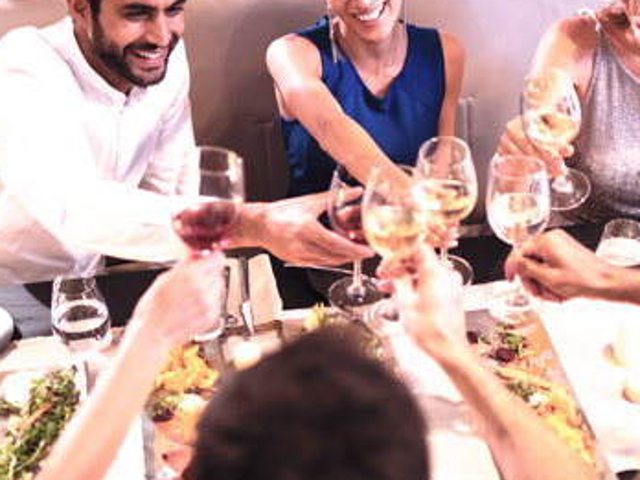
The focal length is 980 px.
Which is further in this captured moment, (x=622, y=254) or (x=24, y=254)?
(x=24, y=254)

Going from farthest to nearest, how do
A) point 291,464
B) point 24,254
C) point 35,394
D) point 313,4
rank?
point 313,4 → point 24,254 → point 35,394 → point 291,464

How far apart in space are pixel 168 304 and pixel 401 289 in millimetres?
336

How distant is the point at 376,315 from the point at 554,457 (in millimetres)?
559

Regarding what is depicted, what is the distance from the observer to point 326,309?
1779mm

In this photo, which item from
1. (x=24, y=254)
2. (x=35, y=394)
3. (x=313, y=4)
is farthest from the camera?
(x=313, y=4)

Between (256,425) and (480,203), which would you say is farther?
(480,203)

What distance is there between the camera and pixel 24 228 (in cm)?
237

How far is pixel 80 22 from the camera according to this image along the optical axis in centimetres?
226

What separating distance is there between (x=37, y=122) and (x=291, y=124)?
2.41ft

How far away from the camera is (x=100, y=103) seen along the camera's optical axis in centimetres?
235

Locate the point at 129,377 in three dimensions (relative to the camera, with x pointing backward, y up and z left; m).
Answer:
(-1.25, -0.18, 0.24)

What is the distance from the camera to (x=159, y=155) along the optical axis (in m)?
2.59

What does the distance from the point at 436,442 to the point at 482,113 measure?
5.57ft

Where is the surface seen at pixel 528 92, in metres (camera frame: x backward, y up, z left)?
(-2.01, 0.30, -0.42)

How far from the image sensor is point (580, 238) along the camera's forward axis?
6.52 ft

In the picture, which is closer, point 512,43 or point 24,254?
point 24,254

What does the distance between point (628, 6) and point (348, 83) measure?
0.70 metres

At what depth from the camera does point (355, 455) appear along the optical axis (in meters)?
0.85

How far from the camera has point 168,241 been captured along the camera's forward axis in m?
1.99

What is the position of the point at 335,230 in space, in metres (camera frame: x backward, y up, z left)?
(-1.64, 0.01, -0.03)

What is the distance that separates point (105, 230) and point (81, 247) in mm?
118

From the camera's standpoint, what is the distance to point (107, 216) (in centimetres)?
198
